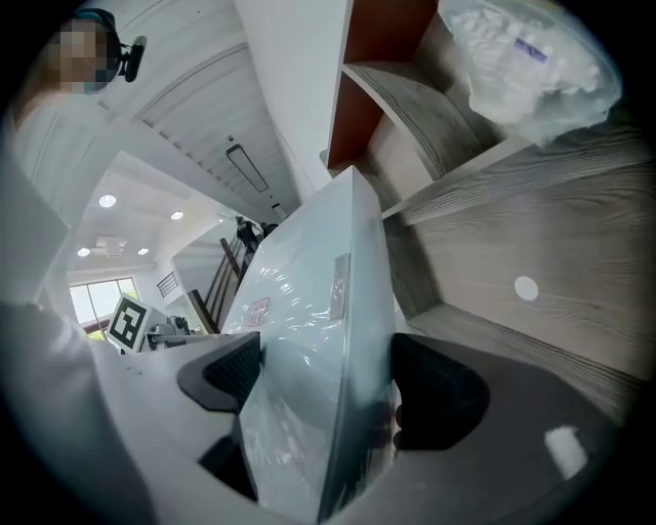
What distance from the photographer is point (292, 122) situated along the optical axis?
0.884 metres

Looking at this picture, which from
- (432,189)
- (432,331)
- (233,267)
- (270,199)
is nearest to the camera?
(432,189)

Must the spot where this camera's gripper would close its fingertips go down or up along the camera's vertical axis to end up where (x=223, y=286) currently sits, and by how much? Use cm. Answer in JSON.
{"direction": "down", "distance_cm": 56.3}

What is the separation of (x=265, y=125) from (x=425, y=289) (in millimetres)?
2366

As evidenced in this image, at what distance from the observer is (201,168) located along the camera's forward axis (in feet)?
5.071

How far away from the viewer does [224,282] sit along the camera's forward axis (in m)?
3.355

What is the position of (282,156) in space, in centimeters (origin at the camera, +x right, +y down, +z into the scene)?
(-76.1, -172.5, 222.7)

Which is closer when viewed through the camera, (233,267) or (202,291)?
(202,291)

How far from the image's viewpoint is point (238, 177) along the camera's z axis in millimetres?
2184

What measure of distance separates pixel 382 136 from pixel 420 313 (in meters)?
0.539

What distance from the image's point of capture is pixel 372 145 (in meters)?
0.369

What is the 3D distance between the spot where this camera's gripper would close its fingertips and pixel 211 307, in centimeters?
345.2

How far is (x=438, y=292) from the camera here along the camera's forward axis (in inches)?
17.35

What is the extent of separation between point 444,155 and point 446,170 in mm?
22

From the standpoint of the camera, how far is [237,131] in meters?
1.384

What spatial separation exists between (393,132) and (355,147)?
11.7 centimetres

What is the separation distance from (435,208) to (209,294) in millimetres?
3610

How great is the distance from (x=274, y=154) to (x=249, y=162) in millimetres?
667

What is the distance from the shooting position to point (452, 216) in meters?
0.268

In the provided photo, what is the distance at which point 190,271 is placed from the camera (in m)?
2.440

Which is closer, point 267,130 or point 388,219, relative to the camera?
point 388,219

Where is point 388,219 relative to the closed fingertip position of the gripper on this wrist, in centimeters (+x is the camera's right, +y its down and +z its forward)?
(18.9, -17.6, 33.4)

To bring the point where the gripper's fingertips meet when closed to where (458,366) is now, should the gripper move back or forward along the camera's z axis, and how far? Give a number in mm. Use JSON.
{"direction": "back", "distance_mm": 70}

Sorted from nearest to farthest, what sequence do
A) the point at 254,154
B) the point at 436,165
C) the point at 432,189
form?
the point at 436,165 < the point at 432,189 < the point at 254,154

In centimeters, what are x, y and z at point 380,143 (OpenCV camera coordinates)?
(13.7, -30.9, 33.9)

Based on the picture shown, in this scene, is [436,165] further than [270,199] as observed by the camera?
No

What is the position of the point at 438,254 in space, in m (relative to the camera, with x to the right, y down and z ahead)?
(0.298, -0.016, 0.370)
